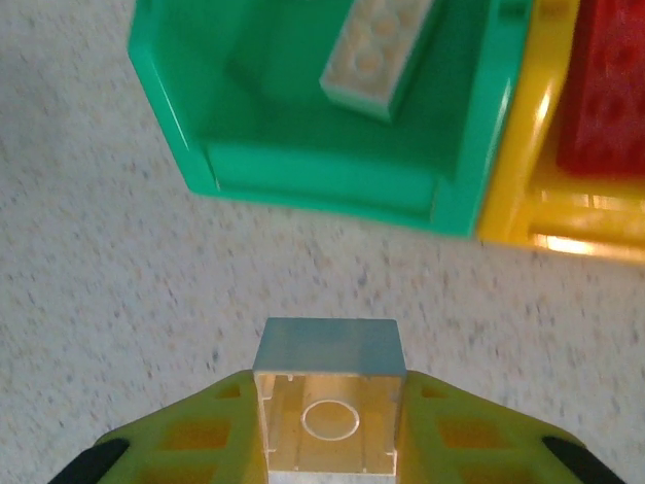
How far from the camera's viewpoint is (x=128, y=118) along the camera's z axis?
0.227 m

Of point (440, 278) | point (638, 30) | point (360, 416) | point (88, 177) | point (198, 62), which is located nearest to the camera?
point (360, 416)

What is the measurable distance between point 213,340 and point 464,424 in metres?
0.160

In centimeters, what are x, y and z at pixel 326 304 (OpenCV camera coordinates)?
(0.2, 3.0, 19.2)

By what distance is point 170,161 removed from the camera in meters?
0.218

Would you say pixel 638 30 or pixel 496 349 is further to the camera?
pixel 496 349

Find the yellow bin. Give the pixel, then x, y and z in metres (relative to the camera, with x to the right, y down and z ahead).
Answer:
(521,211), at (0.065, -0.010, 0.130)

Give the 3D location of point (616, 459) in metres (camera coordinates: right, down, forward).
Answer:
(0.118, 0.087, 0.158)

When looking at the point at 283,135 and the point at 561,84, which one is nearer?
the point at 561,84

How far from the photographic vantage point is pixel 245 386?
8.2 centimetres

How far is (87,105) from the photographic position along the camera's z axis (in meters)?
0.235

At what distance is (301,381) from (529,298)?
12.6cm

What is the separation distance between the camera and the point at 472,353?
0.174 metres

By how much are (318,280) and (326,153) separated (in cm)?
6.8

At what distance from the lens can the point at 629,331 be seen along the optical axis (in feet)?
0.522

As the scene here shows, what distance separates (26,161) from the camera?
245 millimetres

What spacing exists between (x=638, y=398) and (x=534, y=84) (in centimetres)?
13.7

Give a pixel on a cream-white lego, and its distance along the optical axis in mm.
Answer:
(327, 407), 86 mm

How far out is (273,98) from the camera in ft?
0.653
